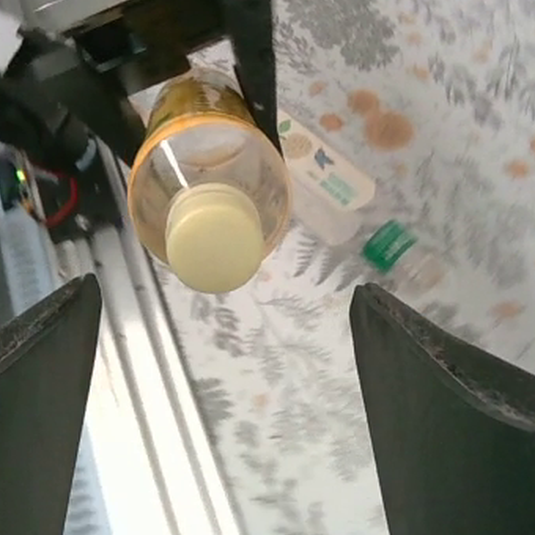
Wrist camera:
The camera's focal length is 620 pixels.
> From this vantage point, how far off is the white cap, in centimetres? Number only.
18.5
> From this vantage point, how far off is the bottle at (208,188), in centimetres? Number only.
19.5
> side-to-side offset of the white cap from fingertips
(in centimetres) Number only. Positive means right.
-0.3
